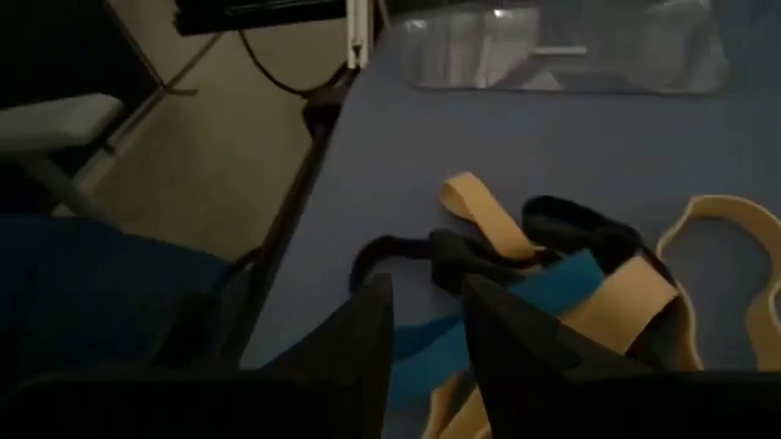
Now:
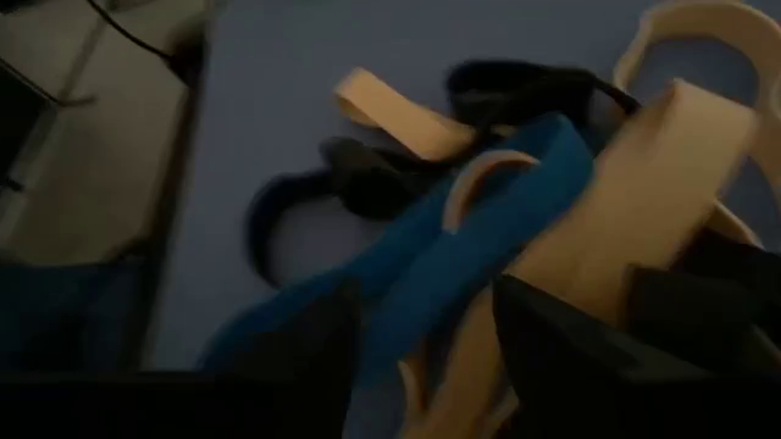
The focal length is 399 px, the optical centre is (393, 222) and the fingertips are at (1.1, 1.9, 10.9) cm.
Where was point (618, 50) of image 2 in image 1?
[665, 223]
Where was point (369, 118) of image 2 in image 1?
[467, 211]
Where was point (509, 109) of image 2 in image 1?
[570, 244]
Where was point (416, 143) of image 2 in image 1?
[497, 239]
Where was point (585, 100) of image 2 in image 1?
[628, 257]
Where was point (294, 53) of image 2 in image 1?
[413, 138]
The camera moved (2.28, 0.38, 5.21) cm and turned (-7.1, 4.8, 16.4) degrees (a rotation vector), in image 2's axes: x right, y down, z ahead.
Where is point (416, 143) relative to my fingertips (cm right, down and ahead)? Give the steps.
In image 1: (497, 239)
Lens distortion: small
Corrected for the turn = (497, 239) rotated by (7.1, -4.8, -16.4) degrees = (457, 165)
Shift in x = 457 - 416 = 41 px
Pixels from centre = 457 - 393 = 64 px
Depth = (focal length × move right - pixels from centre × move ahead) / shift = (399 × 2.28 - 64 × 5.21) / 41 = (909.72 - 333.44) / 41 = 576.28 / 41 = 14.1 cm
Right of the camera = (x - centre x) × depth / focal length = (416 - 393) × 14.1 / 399 = 0.8 cm
Down from the camera = (y - centre y) × depth / focal length = (143 - 222) × 14.1 / 399 = -2.8 cm
From the fingertips = (right, down, depth) - fingertips = (0.8, -2.8, 14.1) - (1.1, 1.9, 10.9) = (-0.3, -4.7, 3.2) cm
Between the fingers? no
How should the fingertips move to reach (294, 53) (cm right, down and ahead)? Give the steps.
In image 1: (413, 138)
Lens distortion: small
Corrected for the turn = (413, 138) rotated by (7.1, -4.8, -16.4) degrees = (347, 88)
Shift in x = 347 - 294 = 53 px
Pixels from centre = 347 - 393 = -46 px
Depth = (focal length × move right - pixels from centre × move ahead) / shift = (399 × 2.28 - (-46) × 5.21) / 53 = (909.72 - (-239.66)) / 53 = 1149.38 / 53 = 21.7 cm
Right of the camera = (x - centre x) × depth / focal length = (294 - 393) × 21.7 / 399 = -5.4 cm
Down from the camera = (y - centre y) × depth / focal length = (53 - 222) × 21.7 / 399 = -9.2 cm
From the fingertips = (right, down, depth) - fingertips = (-5.4, -9.2, 21.7) - (1.1, 1.9, 10.9) = (-6.5, -11.1, 10.8) cm
Between the fingers? no
